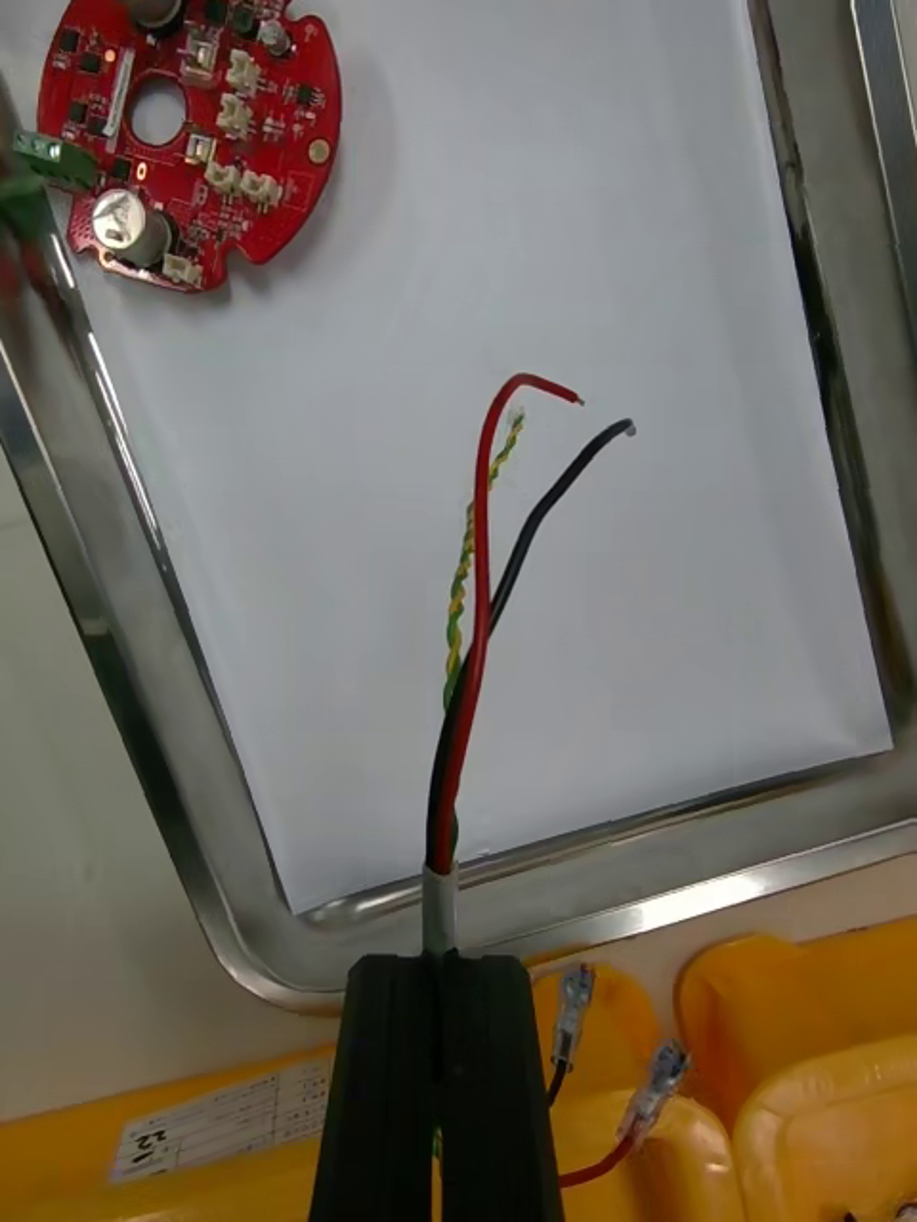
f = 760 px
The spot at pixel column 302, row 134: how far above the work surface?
1.6 cm
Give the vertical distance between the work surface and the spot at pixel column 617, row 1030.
3.0 cm
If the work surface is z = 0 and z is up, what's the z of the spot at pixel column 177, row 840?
3.3 cm
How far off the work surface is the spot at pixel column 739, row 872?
3.2 cm
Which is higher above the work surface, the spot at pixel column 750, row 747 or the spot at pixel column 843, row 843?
the spot at pixel column 843, row 843
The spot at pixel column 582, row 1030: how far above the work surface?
3.1 cm
